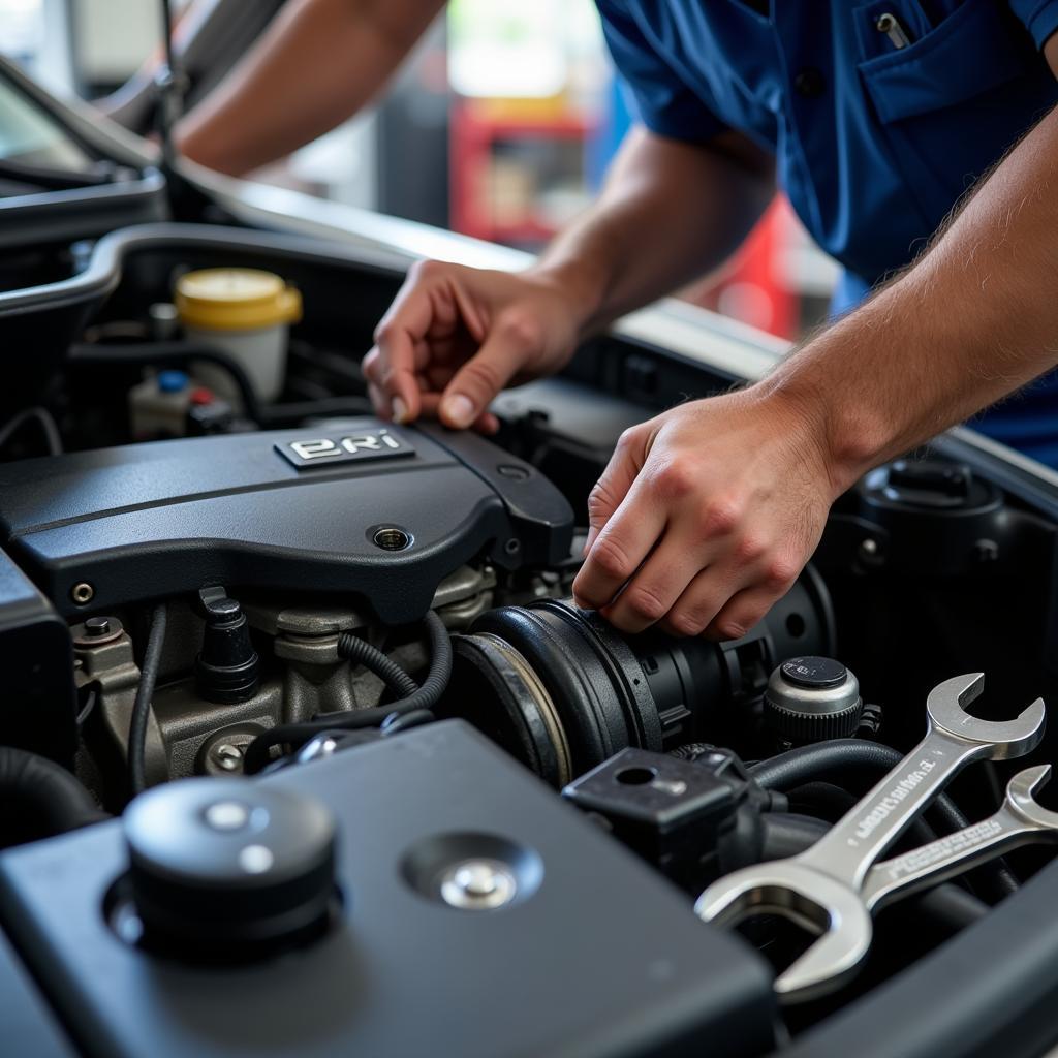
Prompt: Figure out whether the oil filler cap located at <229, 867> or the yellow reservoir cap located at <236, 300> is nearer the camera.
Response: The oil filler cap

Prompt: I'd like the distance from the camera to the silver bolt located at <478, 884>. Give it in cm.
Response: 62.0 centimeters

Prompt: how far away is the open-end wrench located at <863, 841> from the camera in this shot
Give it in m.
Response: 0.719 meters

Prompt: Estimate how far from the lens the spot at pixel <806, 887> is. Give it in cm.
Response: 68.9 centimeters

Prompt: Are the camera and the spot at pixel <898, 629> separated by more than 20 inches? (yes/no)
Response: Yes

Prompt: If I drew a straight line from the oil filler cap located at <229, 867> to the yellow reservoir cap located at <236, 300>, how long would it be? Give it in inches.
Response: 25.8 inches

